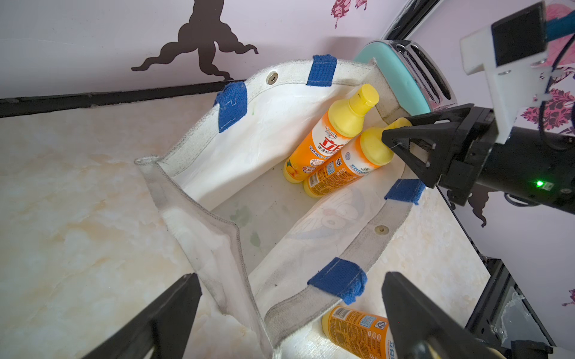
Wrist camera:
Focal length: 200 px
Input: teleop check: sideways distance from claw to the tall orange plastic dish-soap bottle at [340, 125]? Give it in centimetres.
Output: 7.0 centimetres to the right
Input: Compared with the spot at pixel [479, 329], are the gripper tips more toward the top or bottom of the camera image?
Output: top
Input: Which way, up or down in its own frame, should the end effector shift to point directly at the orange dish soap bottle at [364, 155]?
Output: down
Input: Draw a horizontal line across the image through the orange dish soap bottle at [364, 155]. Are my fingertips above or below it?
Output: below
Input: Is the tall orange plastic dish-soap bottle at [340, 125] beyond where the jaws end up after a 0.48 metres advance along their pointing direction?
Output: no
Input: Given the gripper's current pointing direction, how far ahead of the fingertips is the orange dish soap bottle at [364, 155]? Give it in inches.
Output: 8.0 inches
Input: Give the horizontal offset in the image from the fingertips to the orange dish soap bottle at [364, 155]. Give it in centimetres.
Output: 10.7 centimetres to the right
